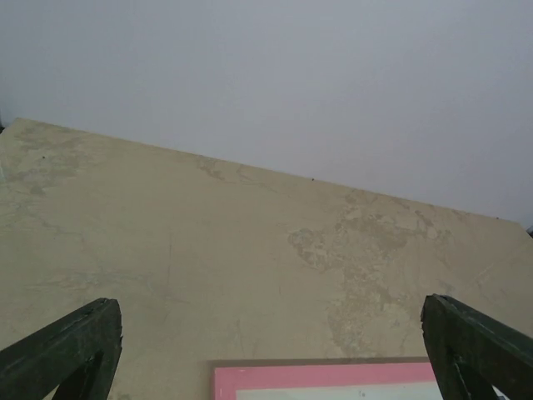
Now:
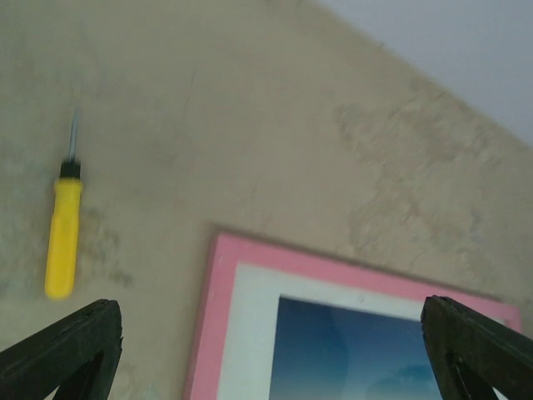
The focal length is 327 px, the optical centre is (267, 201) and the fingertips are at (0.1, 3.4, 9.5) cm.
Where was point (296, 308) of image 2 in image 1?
out of view
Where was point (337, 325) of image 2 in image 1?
out of view
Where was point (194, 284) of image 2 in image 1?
out of view
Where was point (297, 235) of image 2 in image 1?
[286, 351]
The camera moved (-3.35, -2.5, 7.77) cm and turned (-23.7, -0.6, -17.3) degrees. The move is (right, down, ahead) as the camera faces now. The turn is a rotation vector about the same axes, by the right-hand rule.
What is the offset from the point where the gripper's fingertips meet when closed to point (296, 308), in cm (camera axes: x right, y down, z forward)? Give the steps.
In image 1: out of view, so can't triangulate
Depth by eye ≈ 29.9 cm
Right of the camera = (x - centre x) · depth / focal length = (296 - 267) · 29.9 / 327 = 2.7 cm
Down from the camera = (y - centre y) · depth / focal length = (308 - 201) · 29.9 / 327 = 9.8 cm
From the fingertips = (right, down, depth) - fingertips = (2.7, 9.8, 29.9) - (0.1, 3.4, 9.5) = (2.6, 6.4, 20.4) cm
Between the fingers? no
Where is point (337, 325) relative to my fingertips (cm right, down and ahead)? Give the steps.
In image 1: out of view, so can't triangulate
Depth by eye ≈ 31.3 cm
Right of the camera ≈ 6.8 cm
Down from the camera ≈ 12.0 cm
From the fingertips = (right, down, depth) - fingertips = (6.8, 12.0, 31.3) - (0.1, 3.4, 9.5) = (6.7, 8.6, 21.8) cm
Between the fingers? no
